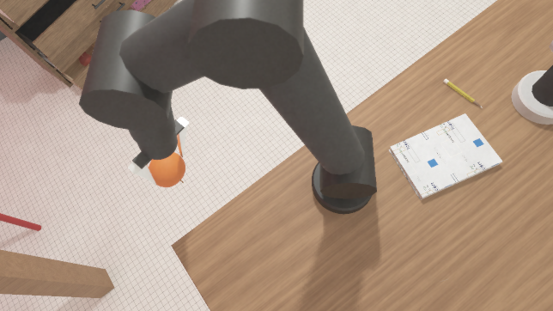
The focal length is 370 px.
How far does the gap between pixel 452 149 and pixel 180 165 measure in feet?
1.771

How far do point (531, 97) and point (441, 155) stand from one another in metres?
0.216

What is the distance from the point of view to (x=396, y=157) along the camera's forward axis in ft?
2.529

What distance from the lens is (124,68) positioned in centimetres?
36.3

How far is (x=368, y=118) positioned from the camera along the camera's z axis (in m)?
0.819

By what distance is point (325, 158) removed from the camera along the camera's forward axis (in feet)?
1.773

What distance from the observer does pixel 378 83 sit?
5.859 feet

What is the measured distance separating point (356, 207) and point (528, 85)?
436mm

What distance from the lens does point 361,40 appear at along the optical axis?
188.9 cm

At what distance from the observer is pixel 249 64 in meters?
0.304

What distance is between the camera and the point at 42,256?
1.617m

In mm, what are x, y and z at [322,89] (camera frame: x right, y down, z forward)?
(50, -72, 402)

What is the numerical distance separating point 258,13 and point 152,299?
59.58 inches

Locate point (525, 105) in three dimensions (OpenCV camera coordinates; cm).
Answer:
(49.6, -10.1, 76.3)

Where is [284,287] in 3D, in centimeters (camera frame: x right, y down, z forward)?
(1.5, 24.8, 70.5)

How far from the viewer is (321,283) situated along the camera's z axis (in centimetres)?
70.1
